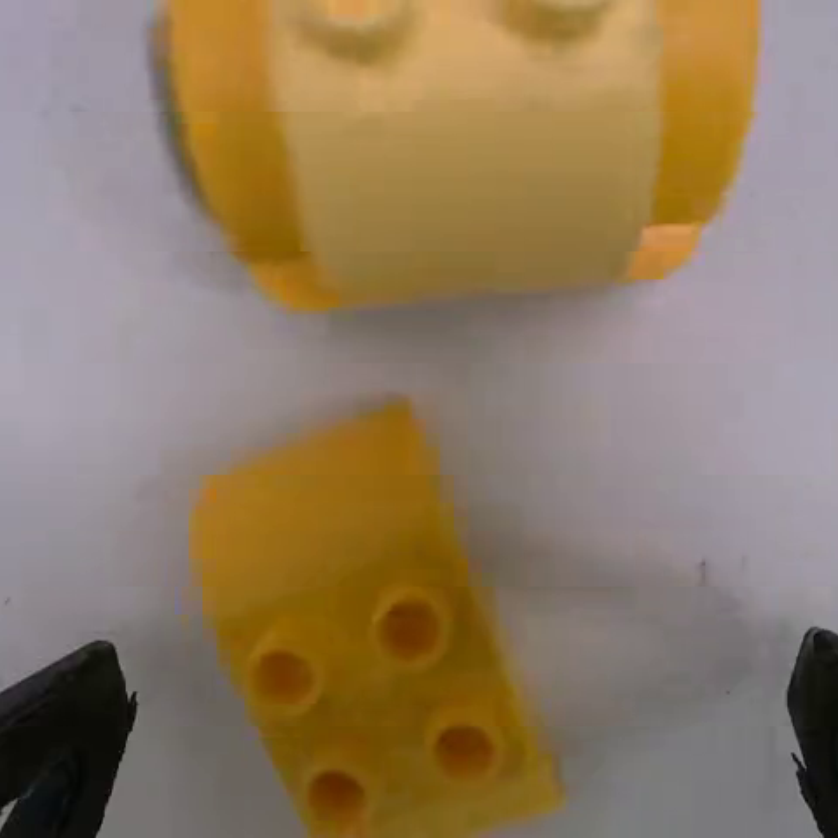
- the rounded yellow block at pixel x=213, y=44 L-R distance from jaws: left: 0.9 in
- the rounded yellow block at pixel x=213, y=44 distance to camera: 2.4 in
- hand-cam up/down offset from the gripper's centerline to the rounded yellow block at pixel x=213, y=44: up: 3.0 in
